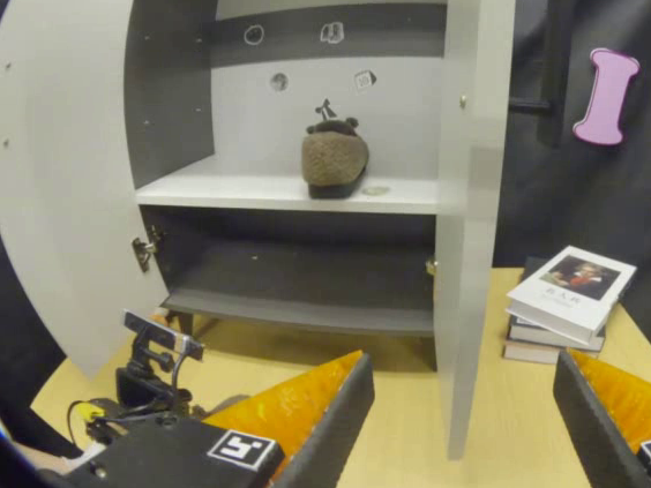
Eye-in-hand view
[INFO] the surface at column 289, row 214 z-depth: 75.7 cm
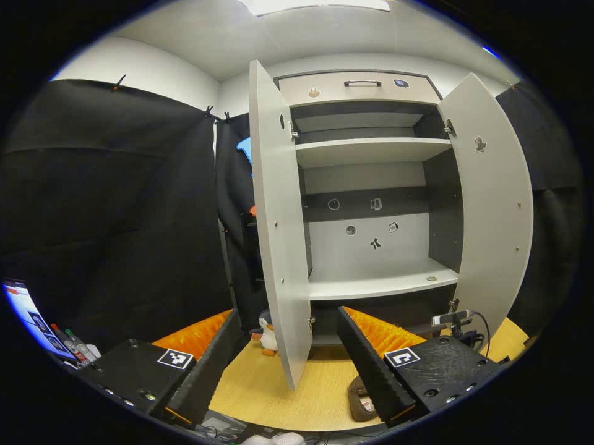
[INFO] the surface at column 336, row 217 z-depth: 73.4 cm
